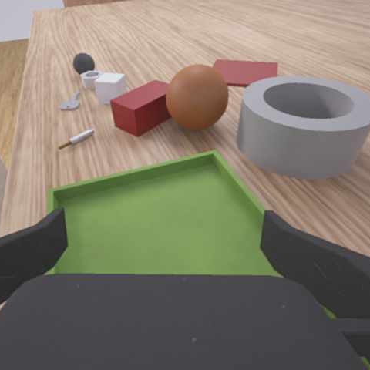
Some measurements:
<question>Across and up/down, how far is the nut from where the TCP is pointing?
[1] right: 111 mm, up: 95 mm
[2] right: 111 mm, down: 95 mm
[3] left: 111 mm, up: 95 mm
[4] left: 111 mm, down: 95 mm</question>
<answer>3</answer>
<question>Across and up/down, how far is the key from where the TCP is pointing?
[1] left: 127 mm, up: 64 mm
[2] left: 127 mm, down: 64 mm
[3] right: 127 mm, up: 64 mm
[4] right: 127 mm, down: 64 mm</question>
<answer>1</answer>
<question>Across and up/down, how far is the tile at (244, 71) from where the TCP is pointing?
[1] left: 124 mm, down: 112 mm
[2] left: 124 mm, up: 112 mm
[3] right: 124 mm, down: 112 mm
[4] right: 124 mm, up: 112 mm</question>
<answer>4</answer>
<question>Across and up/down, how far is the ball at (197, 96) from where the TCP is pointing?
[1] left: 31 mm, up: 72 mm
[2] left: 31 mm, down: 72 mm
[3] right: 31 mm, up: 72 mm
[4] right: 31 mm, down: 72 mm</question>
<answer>3</answer>
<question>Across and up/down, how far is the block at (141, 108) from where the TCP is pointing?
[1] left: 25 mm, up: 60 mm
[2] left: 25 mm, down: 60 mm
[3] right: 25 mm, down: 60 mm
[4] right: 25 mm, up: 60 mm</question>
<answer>1</answer>
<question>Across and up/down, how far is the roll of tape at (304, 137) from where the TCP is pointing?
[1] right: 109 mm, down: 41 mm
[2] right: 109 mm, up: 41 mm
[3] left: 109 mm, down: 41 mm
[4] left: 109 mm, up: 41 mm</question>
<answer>2</answer>
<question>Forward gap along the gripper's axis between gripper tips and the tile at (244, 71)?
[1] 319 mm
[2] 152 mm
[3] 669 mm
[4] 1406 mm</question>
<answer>1</answer>
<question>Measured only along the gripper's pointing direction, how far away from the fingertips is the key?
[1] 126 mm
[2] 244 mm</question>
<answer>2</answer>
